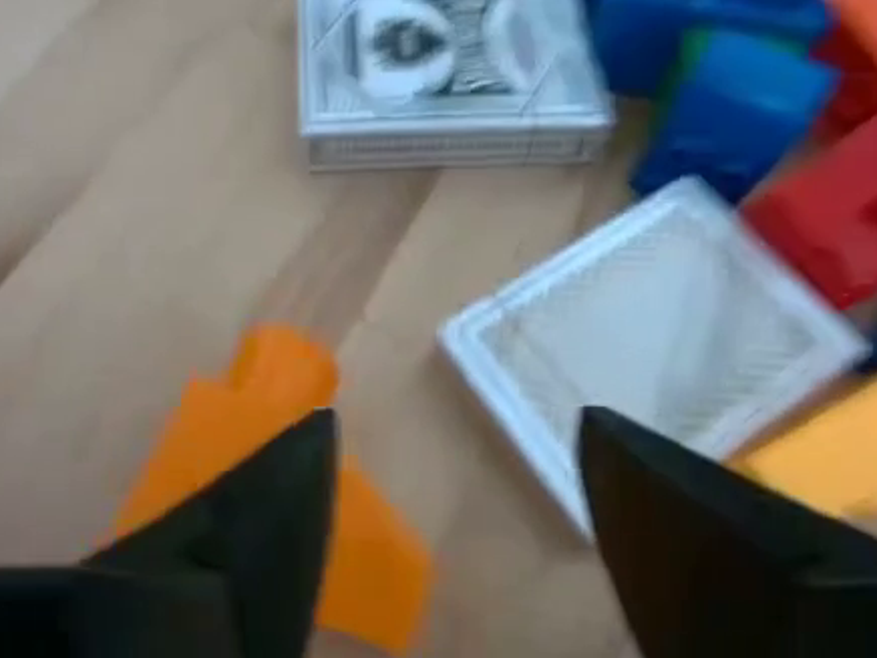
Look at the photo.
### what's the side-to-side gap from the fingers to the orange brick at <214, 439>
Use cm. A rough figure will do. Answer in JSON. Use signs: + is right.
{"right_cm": -5}

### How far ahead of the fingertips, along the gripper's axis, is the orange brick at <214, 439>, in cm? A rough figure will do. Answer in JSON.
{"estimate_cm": 3}

